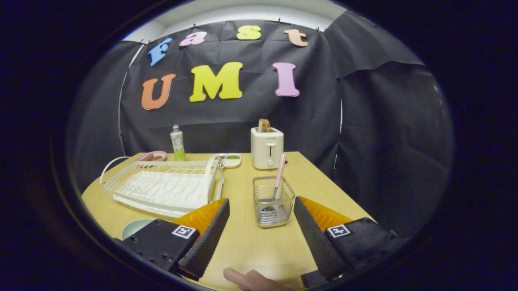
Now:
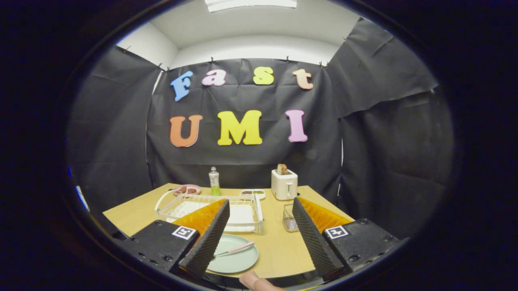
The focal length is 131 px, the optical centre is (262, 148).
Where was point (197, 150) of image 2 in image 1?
[167, 111]
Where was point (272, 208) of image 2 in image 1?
[245, 180]
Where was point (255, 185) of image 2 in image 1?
[232, 149]
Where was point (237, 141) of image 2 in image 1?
[212, 96]
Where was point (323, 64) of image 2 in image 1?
[321, 29]
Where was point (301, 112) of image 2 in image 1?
[292, 65]
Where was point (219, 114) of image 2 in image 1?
[193, 70]
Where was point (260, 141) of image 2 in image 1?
[239, 95]
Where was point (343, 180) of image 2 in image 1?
[341, 150]
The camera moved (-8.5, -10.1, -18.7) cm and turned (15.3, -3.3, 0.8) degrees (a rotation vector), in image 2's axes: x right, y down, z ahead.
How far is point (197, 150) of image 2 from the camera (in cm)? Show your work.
Match in image 1: (167, 111)
Lens distortion: too large to triangulate
Depth ≈ 94.0 cm
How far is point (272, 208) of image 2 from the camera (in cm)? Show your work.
Match in image 1: (245, 180)
Lens distortion: too large to triangulate
Depth ≈ 58.7 cm
